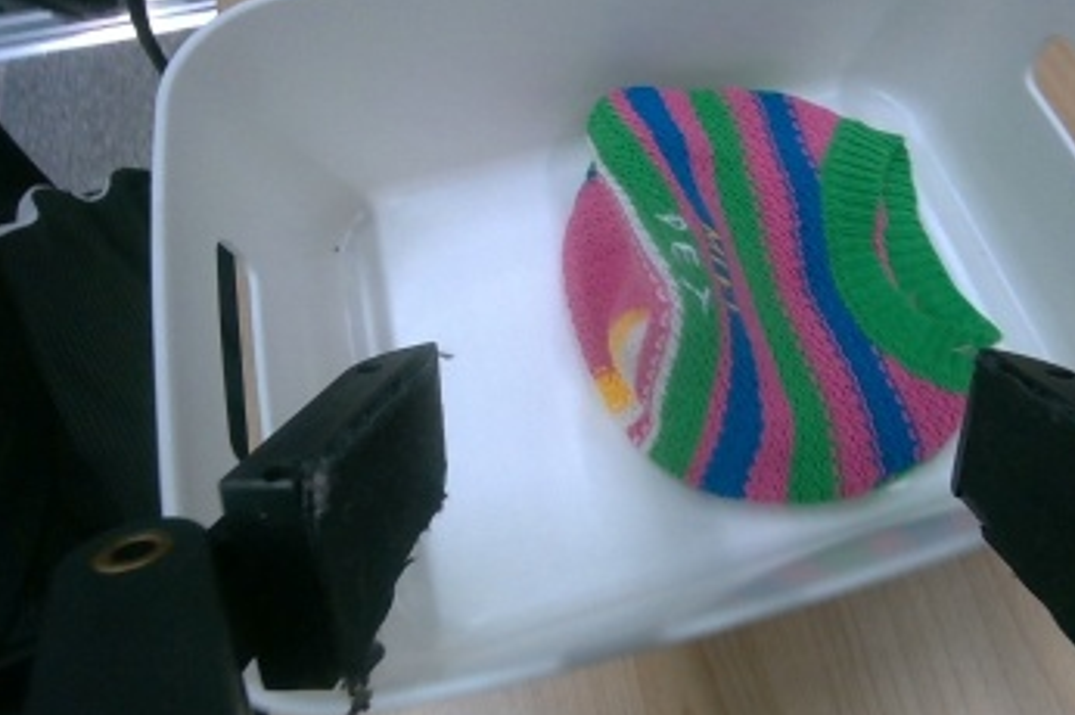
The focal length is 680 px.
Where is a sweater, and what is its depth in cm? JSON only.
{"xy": [768, 284], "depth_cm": 24.6}
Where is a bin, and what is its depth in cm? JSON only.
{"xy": [268, 153], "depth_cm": 23.0}
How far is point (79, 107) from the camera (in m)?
1.071
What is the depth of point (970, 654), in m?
0.217
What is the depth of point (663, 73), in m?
0.272
